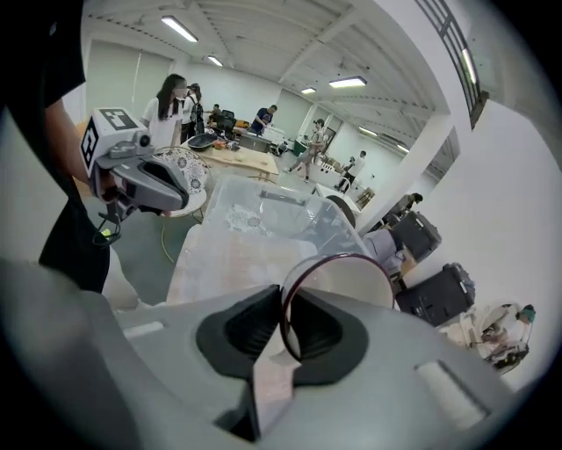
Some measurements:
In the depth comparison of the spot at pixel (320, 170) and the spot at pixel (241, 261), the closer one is the spot at pixel (241, 261).
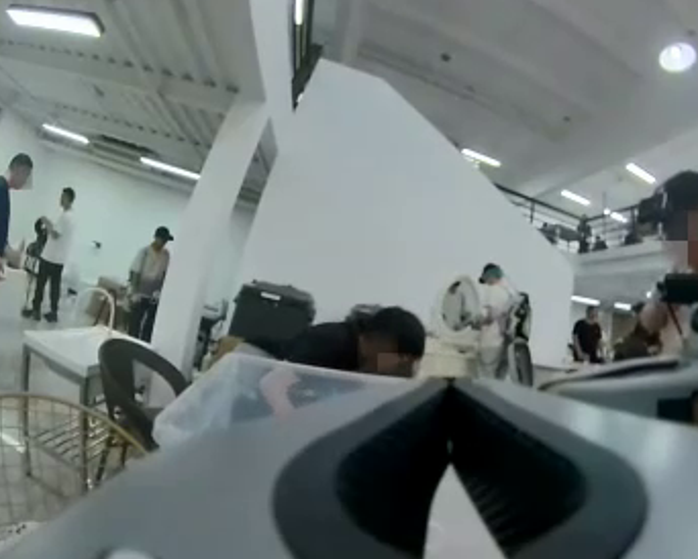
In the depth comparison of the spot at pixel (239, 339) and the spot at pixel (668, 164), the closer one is the spot at pixel (239, 339).
